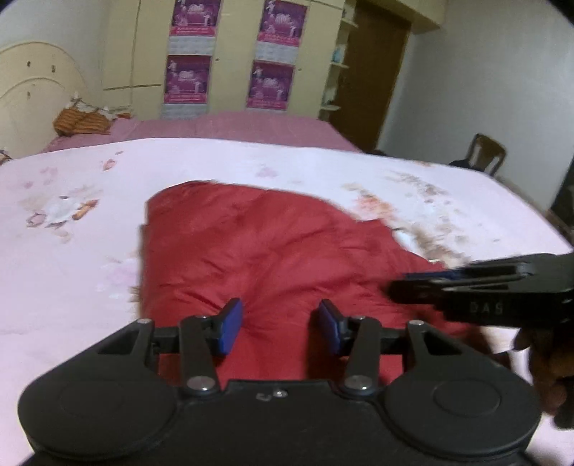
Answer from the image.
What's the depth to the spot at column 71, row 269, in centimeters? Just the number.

20

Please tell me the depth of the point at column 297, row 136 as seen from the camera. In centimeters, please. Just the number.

149

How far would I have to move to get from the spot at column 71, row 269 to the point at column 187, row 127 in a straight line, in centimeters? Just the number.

144

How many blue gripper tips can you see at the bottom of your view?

Two blue tips.

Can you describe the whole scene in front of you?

A shiny dark red padded item, which looks like a jacket, lies bunched up in front of my blue-tipped gripper. A hand holding another black gripper reaches in from the right. Behind are pale cupboard doors with purple posters, a pink-covered surface, a brown doorway and part of a dark chair.

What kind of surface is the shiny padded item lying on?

A white surface with a floral pattern.

